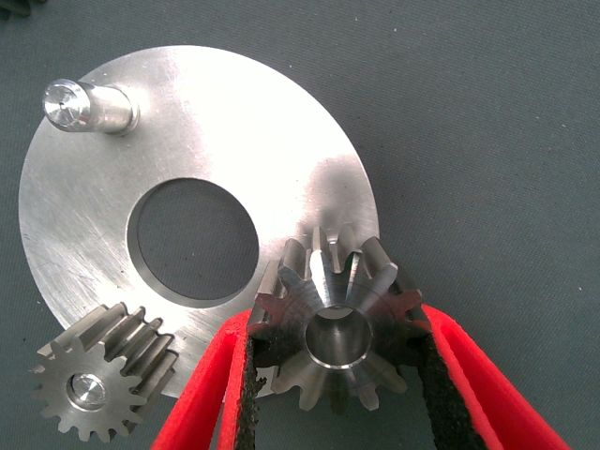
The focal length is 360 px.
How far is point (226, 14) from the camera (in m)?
0.122
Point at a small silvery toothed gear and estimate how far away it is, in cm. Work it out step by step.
Pixel: (103, 372)
Edge pixels: (71, 326), (141, 421)
Apparent size = √((141 - 71)² + (421 - 326)²) = 118 px
Real size ≈ 4.2 cm
Depth = focal length × real size / apparent size = 360 × 4.2 / 118 = 12.8 cm
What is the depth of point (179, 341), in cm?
14.7
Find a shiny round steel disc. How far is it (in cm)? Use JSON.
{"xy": [226, 122], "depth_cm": 12.4}
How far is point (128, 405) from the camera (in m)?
0.124
